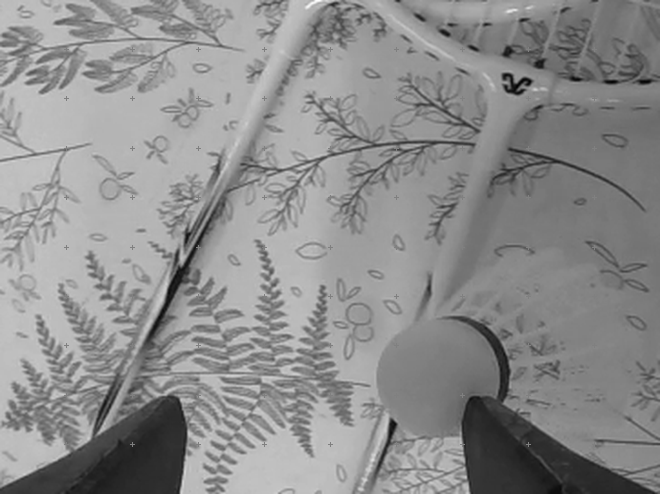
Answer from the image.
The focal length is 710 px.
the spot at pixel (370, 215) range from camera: 24 cm
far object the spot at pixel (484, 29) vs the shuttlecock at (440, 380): The spot at pixel (484, 29)
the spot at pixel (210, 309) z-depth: 26 cm
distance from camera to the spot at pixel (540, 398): 22 cm
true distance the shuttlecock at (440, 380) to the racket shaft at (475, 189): 7 cm
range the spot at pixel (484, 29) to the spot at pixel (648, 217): 7 cm
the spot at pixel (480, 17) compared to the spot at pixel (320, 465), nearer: The spot at pixel (480, 17)
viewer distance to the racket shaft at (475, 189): 21 cm
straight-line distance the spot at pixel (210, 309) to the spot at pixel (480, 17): 13 cm
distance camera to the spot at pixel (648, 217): 21 cm
